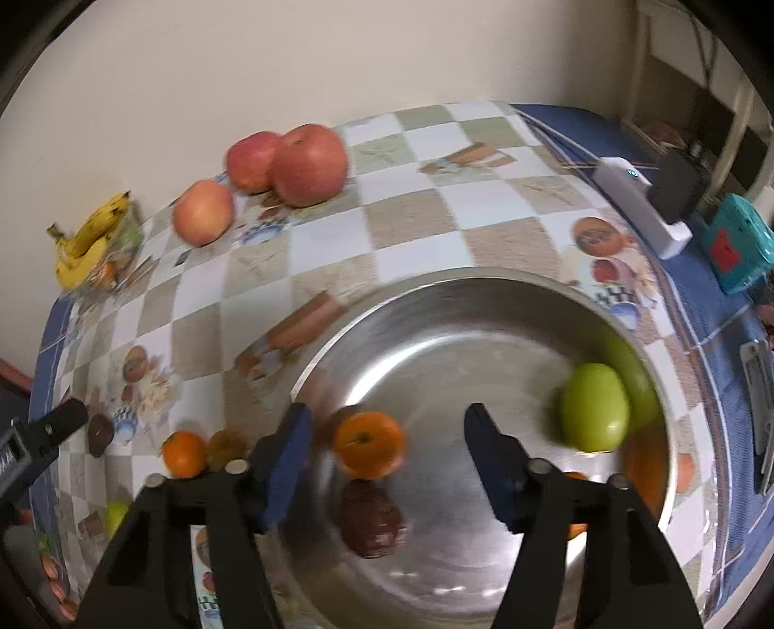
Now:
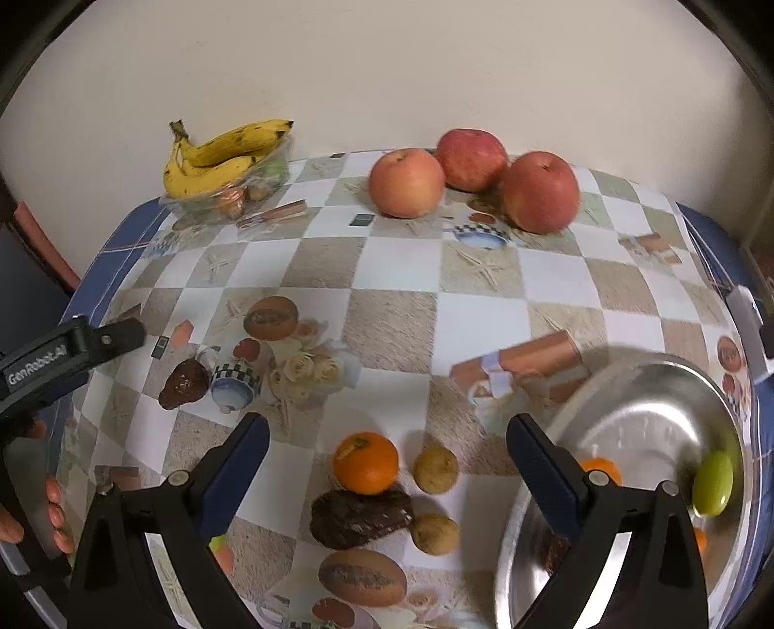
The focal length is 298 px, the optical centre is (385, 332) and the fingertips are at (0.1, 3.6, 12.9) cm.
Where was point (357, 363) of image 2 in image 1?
[180, 379]
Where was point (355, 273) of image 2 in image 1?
[173, 307]
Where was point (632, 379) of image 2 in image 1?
[385, 315]
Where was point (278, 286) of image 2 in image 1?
[135, 338]
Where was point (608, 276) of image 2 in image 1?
[388, 214]
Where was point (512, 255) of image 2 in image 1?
[284, 238]
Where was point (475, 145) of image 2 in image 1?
[247, 152]
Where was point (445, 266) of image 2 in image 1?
[227, 275]
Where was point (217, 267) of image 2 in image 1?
[104, 337]
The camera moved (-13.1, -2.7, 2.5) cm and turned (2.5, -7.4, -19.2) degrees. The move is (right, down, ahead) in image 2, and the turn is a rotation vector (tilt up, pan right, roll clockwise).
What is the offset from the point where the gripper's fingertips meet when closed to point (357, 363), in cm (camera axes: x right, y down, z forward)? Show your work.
Match in image 1: (180, 379)
Lens distortion: too large to triangulate
Depth ≈ 20.0 cm
Right of the camera = (x - centre x) · depth / focal length = (357 - 385) · 20.0 / 298 = -1.9 cm
Down from the camera = (y - centre y) · depth / focal length = (363 - 332) · 20.0 / 298 = 2.1 cm
From the fingertips = (right, down, depth) - fingertips = (-1.9, 2.1, 20.0) - (0.1, 3.6, 12.9) = (-2.0, -1.5, 7.1) cm
Between the fingers? no
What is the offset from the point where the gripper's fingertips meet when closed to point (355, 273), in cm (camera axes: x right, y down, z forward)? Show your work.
Match in image 1: (173, 307)
Lens distortion: too large to triangulate
Depth ≈ 23.5 cm
Right of the camera ≈ -2.4 cm
Down from the camera ≈ -4.8 cm
From the fingertips = (right, down, depth) - fingertips = (-2.4, -4.8, 23.5) - (0.1, 3.6, 12.9) = (-2.5, -8.4, 10.6) cm
Between the fingers? no
